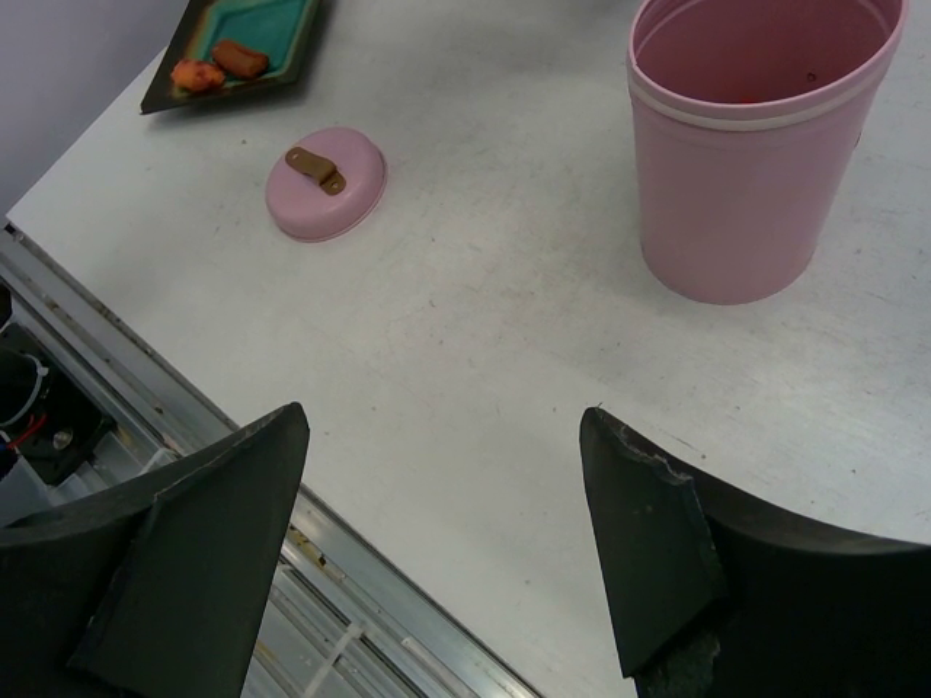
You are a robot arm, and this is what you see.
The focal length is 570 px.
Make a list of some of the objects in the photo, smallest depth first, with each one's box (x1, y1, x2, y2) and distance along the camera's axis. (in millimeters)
pink bucket: [628, 0, 908, 304], 224 mm
pink lid: [266, 127, 385, 241], 467 mm
brown toy sausage: [211, 39, 269, 80], 584 mm
orange toy food: [170, 60, 225, 93], 595 mm
green tray: [141, 0, 320, 113], 616 mm

